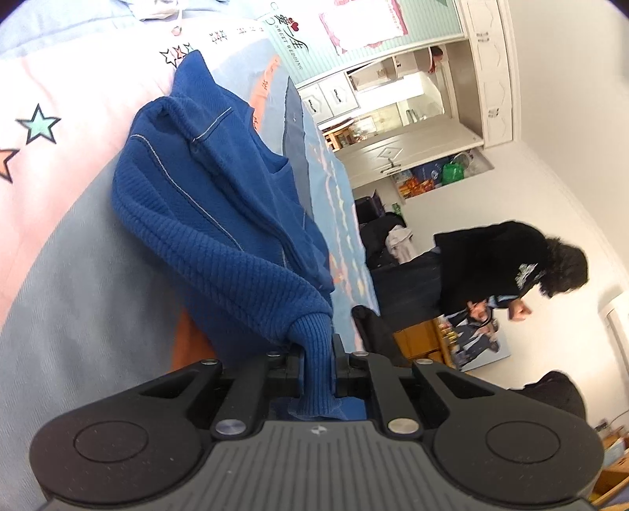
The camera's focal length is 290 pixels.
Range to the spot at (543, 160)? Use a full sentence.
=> Seen from the camera, the spot at (543, 160) lies at a depth of 2.24 m.
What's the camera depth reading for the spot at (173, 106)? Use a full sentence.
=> The distance from the camera to the spot at (173, 106) is 0.22 m.
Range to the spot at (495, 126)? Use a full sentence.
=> The distance from the camera to the spot at (495, 126) is 2.43 m.
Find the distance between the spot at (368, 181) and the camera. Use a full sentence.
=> From where the picture was taken, the spot at (368, 181) is about 2.77 m away.
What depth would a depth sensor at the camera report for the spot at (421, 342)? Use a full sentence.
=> From the lens, the spot at (421, 342) is about 1.52 m away.
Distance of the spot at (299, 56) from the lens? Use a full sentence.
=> In this image, the depth of the spot at (299, 56) is roughly 1.89 m.
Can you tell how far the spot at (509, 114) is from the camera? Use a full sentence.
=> The spot at (509, 114) appears at a camera distance of 2.29 m.
